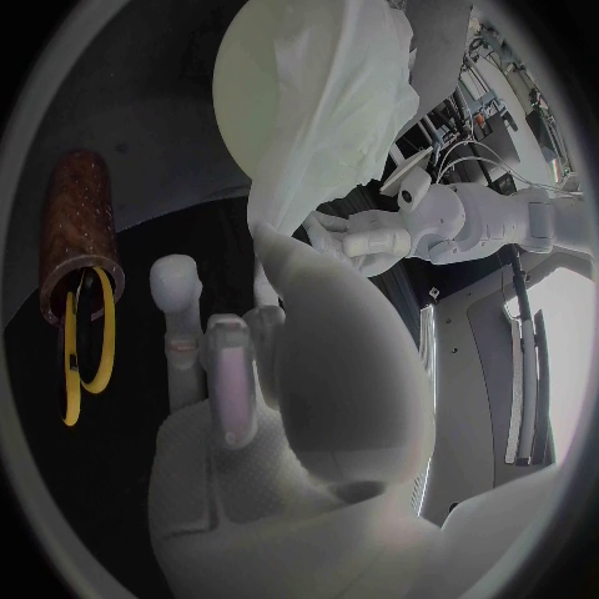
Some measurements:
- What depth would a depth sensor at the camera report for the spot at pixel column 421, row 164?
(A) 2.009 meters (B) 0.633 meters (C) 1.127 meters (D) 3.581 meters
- C
